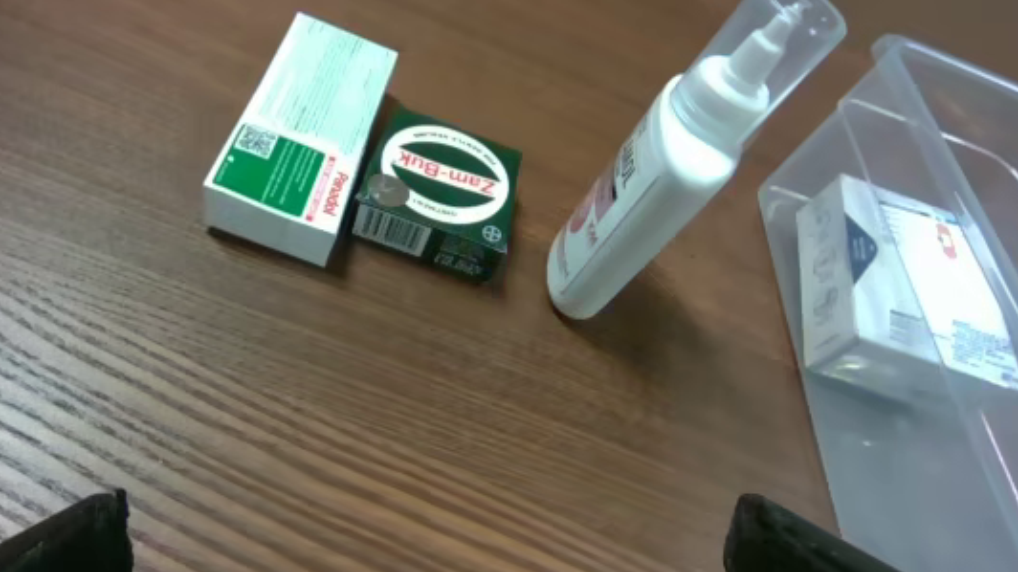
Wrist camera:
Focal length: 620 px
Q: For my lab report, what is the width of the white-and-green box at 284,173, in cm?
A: Around 4.9 centimetres, I'd say.
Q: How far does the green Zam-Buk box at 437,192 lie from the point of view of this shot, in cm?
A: Its depth is about 25.6 centimetres.
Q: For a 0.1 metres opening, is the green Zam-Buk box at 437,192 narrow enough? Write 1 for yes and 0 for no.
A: 1
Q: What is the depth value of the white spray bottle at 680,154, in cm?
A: I'd estimate 20.0 centimetres.
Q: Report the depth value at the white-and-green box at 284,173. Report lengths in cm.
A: 23.6 centimetres from the camera.
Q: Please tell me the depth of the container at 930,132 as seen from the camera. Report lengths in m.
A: The container at 930,132 sits about 0.256 metres away.
